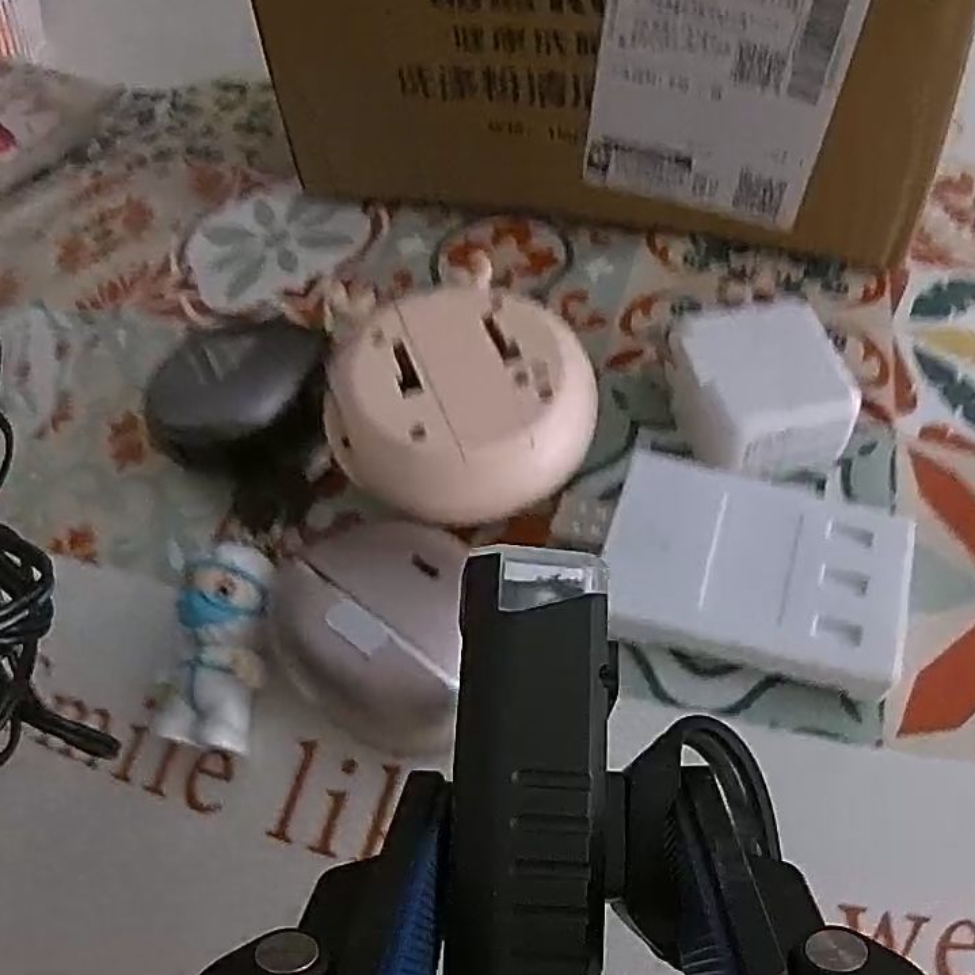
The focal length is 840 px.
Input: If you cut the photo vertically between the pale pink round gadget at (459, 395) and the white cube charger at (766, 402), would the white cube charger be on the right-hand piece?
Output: yes
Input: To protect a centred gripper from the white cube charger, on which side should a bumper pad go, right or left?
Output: right
